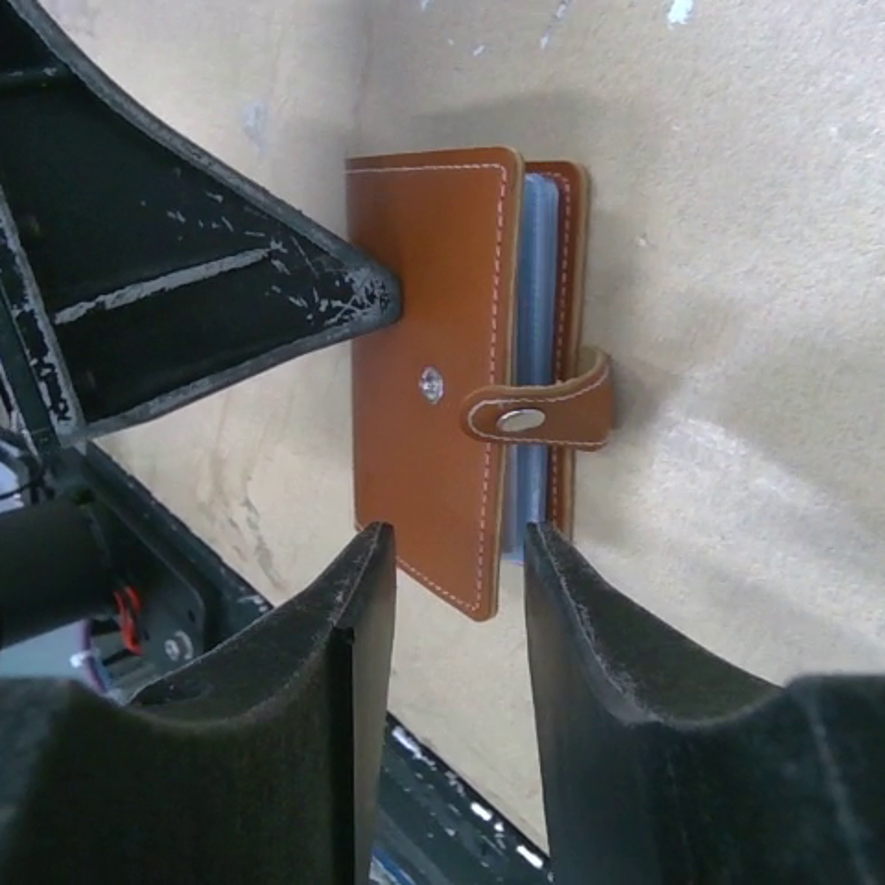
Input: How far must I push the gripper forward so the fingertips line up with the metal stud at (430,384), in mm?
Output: approximately 50 mm
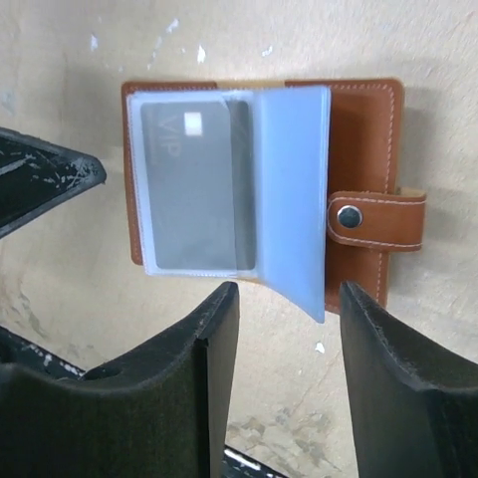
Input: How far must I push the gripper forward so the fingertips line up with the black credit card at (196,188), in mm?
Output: approximately 81 mm
